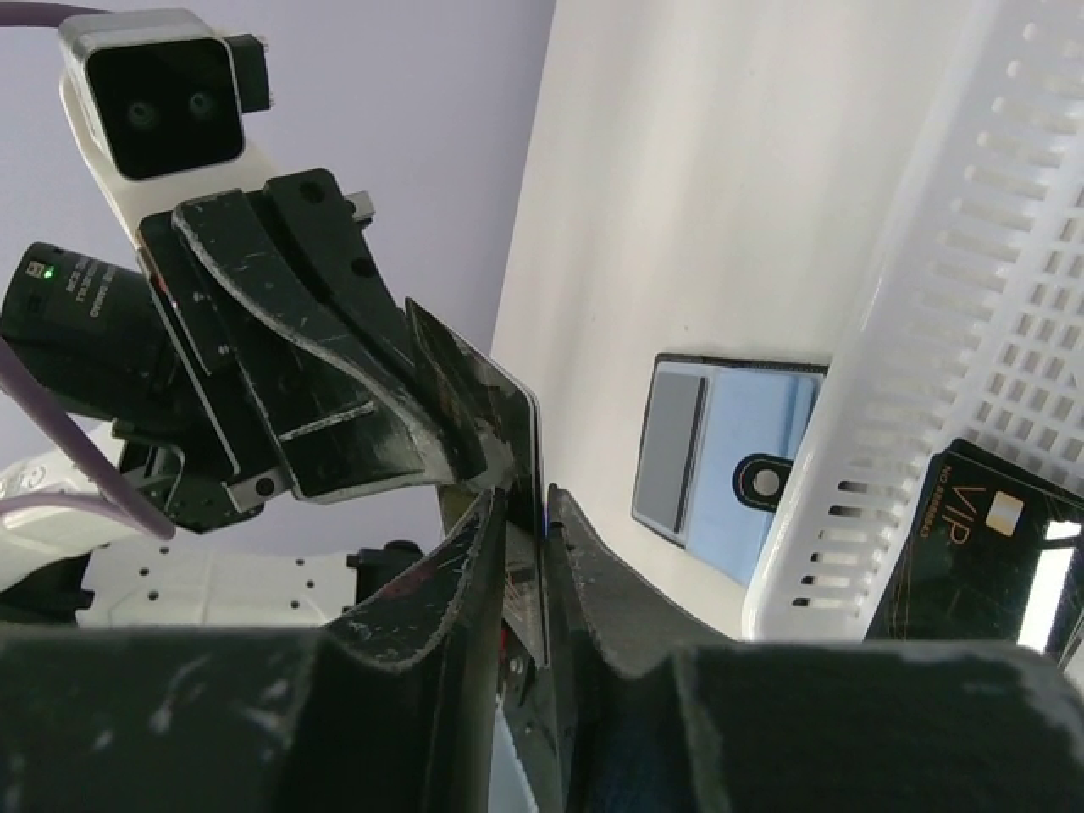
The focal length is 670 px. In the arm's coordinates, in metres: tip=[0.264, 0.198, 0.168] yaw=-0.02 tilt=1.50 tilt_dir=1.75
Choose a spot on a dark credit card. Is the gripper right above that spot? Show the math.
Dark credit card: pixel (991, 559)
Where the gripper would land: (980, 561)
Gap right in the image ≈ 0.004 m
Gap up in the image ≈ 0.000 m
Image right, in the arm's axes = (cos(yaw), sin(yaw)) = (cos(-0.02), sin(-0.02)) = (1.000, -0.020)
Image up, in the arm's axes = (-sin(yaw), cos(yaw)) = (0.020, 1.000)
Move = gap right × image right + gap up × image up = 0.004 × (1.000, -0.020) + 0.000 × (0.020, 1.000) = (0.004, 0.000) m
Goal = tip + move = (0.264, 0.198) + (0.004, 0.000) = (0.268, 0.198) m
Distance to move = √(0.004² + 0.000²) = 0.004 m
Lined up (within 0.02 m)? 0.004 < 0.02, so yes
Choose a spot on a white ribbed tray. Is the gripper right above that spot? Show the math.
White ribbed tray: pixel (961, 346)
Where the gripper would land: (980, 561)
Gap right in the image ≈ 0.013 m, ignoring height (the point only appears left of the landing spot because of the viewpoint)
Gap up in the image ≈ 0.070 m
Image right, in the arm's axes = (cos(yaw), sin(yaw)) = (cos(-0.02), sin(-0.02)) = (1.000, -0.020)
Image up, in the arm's axes = (-sin(yaw), cos(yaw)) = (0.020, 1.000)
Move = gap right × image right + gap up × image up = 0.013 × (1.000, -0.020) + 0.070 × (0.020, 1.000) = (0.014, 0.070) m
Goal = tip + move = (0.264, 0.198) + (0.014, 0.070) = (0.278, 0.268) m
Distance to move = √(0.014² + 0.070²) = 0.071 m
Lined up (within 0.02 m)? 0.071 ≥ 0.02, so no
